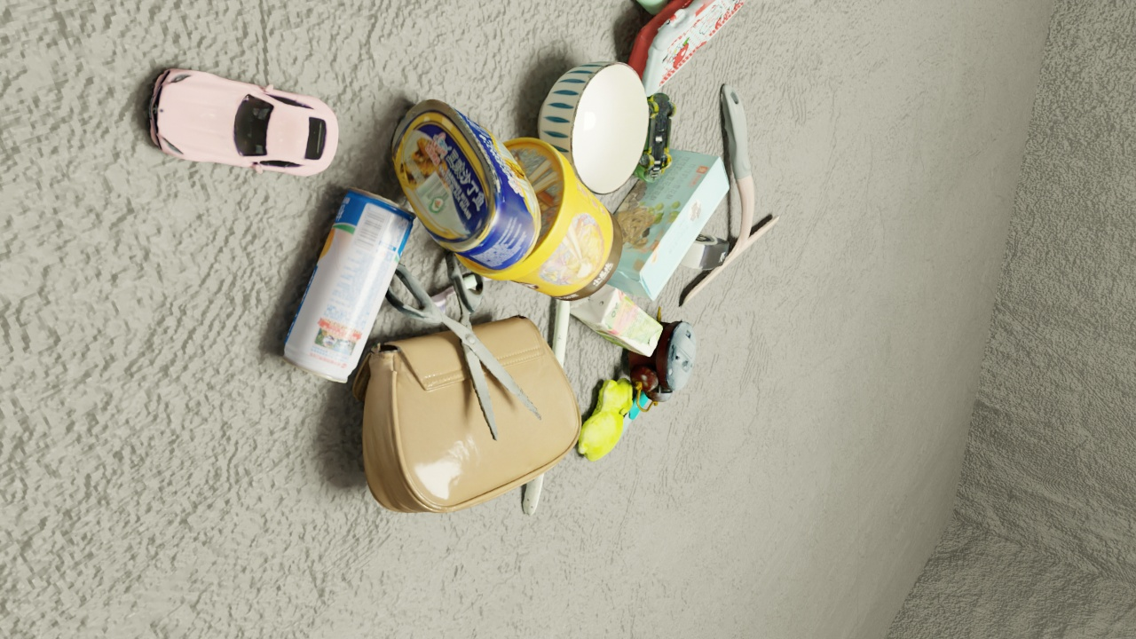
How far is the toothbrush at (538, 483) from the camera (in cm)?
84.3
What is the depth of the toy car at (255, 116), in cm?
51.4
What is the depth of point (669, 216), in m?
0.85
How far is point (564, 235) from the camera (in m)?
0.64
